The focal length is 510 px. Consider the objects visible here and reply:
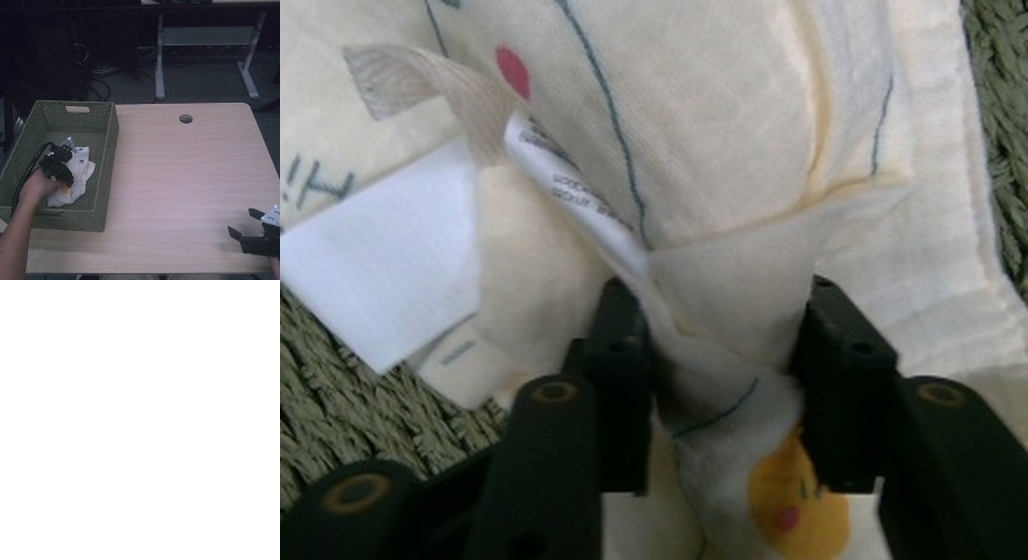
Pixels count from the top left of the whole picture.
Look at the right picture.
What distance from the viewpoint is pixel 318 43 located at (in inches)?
3.71

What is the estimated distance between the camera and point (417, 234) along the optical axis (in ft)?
0.311

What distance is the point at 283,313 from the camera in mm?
118

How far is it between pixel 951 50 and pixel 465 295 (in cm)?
10.1

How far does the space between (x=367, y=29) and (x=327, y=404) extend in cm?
8.5

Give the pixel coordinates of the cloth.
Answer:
(728, 140)

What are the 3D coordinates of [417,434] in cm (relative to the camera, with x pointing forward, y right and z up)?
(12.1, -5.6, -3.7)

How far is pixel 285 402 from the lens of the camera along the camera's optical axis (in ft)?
0.402

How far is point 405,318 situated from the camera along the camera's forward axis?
102 millimetres

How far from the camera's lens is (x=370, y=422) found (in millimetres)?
122

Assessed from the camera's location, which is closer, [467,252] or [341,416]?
[467,252]

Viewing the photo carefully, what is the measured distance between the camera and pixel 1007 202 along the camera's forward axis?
0.330ft

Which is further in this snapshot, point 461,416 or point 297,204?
point 461,416

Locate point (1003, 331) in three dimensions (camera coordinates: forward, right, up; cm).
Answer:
(9.3, 6.6, -1.0)

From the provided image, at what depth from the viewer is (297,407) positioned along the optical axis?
0.398 ft

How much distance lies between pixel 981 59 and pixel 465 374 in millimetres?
122

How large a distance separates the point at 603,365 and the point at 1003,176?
92 millimetres

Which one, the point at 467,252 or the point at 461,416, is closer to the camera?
the point at 467,252
